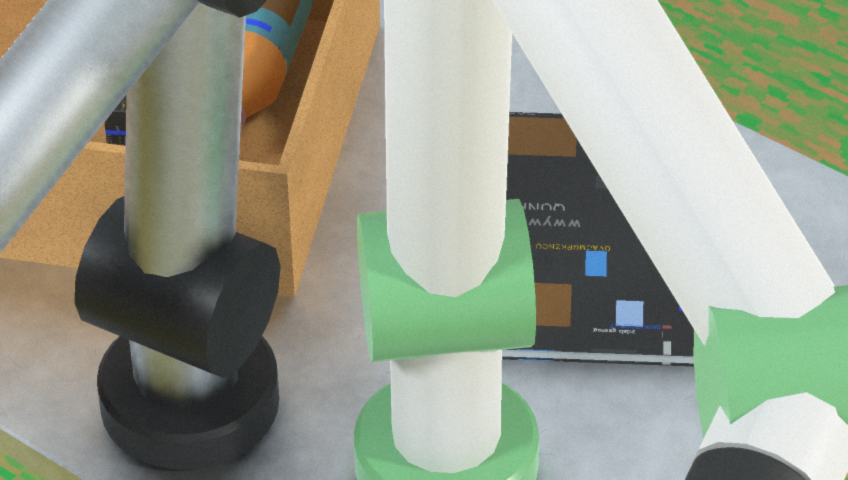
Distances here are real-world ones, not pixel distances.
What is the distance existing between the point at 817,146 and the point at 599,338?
149.2 centimetres

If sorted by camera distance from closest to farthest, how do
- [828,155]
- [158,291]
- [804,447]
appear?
[804,447]
[158,291]
[828,155]

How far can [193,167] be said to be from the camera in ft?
5.90

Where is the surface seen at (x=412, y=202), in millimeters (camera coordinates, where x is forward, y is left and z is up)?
(1706, 7, 22)

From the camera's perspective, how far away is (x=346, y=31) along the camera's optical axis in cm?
211.6

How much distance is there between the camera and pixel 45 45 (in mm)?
1682

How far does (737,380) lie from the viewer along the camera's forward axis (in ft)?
4.63

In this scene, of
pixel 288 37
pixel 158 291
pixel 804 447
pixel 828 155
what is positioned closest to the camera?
pixel 804 447

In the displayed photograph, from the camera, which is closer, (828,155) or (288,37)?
(288,37)

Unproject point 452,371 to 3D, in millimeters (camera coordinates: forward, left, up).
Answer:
(1817, -18, -83)

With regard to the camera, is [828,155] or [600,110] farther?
[828,155]

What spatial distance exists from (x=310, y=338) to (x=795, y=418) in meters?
0.67

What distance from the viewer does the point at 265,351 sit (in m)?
1.96

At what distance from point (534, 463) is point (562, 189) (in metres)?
0.28

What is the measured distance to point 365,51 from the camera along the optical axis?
2206 millimetres

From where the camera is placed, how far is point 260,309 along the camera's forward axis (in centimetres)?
190.0

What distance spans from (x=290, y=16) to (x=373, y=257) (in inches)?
16.69

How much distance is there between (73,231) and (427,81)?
50.3 cm

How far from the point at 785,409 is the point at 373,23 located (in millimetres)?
879

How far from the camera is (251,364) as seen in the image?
1956mm

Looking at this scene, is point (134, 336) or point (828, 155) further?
point (828, 155)

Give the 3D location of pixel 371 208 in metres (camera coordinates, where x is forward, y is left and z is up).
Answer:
(2.112, 0.038, 0.023)

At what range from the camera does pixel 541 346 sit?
1998 millimetres
